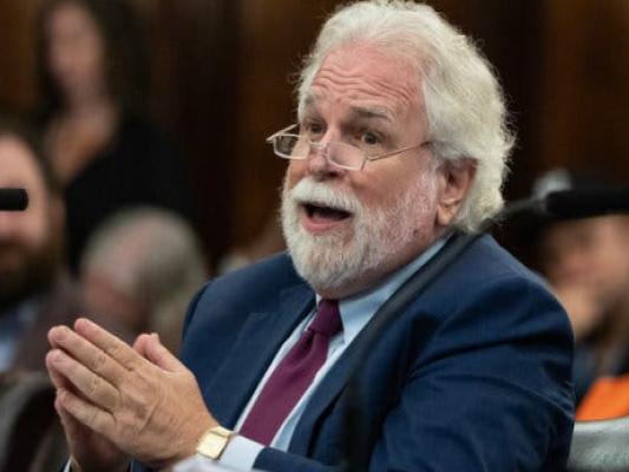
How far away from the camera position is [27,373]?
20.6ft

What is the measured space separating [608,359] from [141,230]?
1.39 metres

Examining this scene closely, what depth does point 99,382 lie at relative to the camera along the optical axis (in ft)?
16.9

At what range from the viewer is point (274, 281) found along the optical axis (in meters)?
6.27

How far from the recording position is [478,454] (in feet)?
16.7

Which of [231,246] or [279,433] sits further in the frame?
[231,246]

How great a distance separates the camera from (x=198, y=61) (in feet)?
41.7

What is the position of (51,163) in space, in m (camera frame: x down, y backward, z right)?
(-0.19, -8.97, -0.68)

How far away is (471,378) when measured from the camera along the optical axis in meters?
5.26

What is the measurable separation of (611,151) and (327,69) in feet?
24.1

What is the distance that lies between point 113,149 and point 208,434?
6.12 metres

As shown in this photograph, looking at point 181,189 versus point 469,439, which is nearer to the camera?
point 469,439

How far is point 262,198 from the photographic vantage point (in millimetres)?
13024

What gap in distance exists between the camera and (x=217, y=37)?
1271 cm

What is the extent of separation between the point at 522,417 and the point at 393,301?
0.41 meters

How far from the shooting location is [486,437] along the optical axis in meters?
5.14

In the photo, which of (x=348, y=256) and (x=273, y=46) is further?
(x=273, y=46)

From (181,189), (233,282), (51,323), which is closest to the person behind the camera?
(233,282)

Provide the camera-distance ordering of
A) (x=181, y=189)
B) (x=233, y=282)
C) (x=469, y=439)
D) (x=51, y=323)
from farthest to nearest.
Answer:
(x=181, y=189)
(x=51, y=323)
(x=233, y=282)
(x=469, y=439)

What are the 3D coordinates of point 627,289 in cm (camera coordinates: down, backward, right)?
(16, -1020, 92)

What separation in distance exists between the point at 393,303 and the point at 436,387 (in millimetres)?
592

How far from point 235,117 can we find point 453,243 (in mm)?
7129

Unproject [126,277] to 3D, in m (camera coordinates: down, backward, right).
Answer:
(0.12, -9.81, -0.53)
